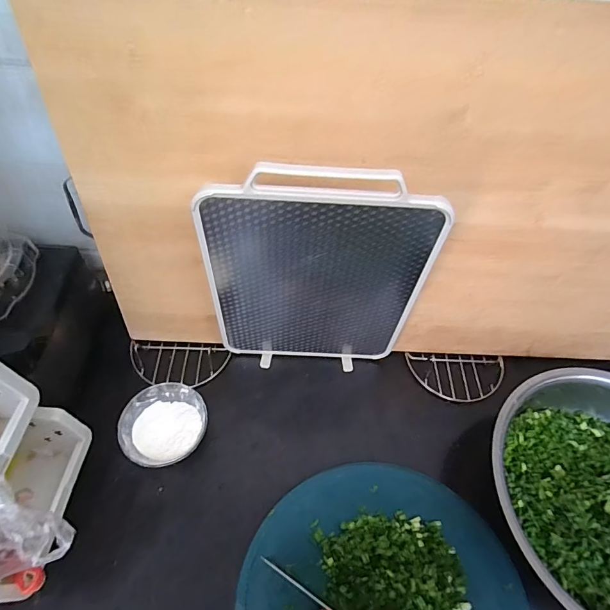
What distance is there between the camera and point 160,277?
0.59m

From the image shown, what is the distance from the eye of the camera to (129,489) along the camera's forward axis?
0.57 m

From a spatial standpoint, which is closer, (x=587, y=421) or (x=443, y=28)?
(x=443, y=28)

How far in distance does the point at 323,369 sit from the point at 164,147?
42.6cm

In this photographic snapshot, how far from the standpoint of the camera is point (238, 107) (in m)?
0.43

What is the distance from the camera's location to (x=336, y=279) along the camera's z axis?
0.52 meters

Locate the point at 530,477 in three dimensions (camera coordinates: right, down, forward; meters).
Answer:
(0.316, 0.241, 0.549)

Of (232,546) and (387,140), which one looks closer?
(387,140)

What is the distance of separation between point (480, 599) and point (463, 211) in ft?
1.62

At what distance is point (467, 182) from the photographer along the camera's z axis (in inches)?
19.07

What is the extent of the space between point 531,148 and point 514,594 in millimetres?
564

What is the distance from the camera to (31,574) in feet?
1.40

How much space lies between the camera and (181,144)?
46.4 centimetres

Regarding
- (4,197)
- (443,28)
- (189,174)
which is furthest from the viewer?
(4,197)

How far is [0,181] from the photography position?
1.743ft

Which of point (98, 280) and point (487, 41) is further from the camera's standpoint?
point (98, 280)

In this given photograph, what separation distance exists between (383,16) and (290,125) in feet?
0.44

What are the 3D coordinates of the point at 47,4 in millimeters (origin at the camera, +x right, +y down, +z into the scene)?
(-241, -281, 367)

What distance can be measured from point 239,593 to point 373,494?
0.703ft

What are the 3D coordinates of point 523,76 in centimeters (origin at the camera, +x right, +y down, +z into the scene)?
(22.9, -24.0, 41.1)

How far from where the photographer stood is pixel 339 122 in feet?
1.44

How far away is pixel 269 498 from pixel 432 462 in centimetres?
26.6

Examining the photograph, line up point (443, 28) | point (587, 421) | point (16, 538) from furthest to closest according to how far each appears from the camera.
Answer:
point (587, 421), point (443, 28), point (16, 538)
